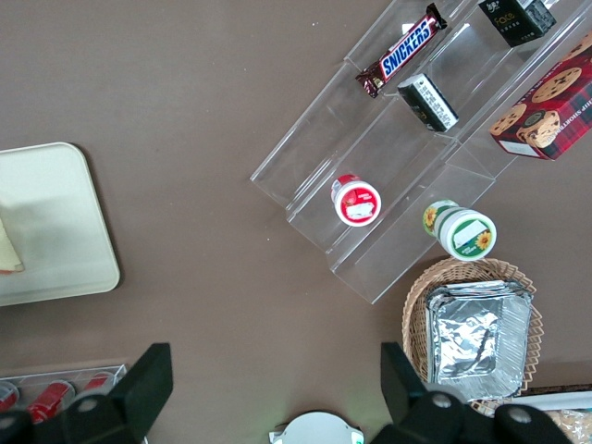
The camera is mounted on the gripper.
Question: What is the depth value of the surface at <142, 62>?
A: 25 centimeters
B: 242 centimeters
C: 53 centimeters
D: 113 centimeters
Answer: C

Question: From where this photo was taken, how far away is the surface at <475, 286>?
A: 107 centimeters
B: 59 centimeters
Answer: B

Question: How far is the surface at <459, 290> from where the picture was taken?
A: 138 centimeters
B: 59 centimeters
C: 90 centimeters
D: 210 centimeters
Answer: B

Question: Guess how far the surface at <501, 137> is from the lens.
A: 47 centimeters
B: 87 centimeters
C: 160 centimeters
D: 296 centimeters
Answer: A

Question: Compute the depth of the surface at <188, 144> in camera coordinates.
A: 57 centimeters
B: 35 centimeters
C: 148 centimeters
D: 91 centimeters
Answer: A

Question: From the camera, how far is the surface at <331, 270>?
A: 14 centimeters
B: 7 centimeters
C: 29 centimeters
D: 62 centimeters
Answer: D

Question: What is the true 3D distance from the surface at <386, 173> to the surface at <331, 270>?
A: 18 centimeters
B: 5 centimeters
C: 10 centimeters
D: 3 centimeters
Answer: A

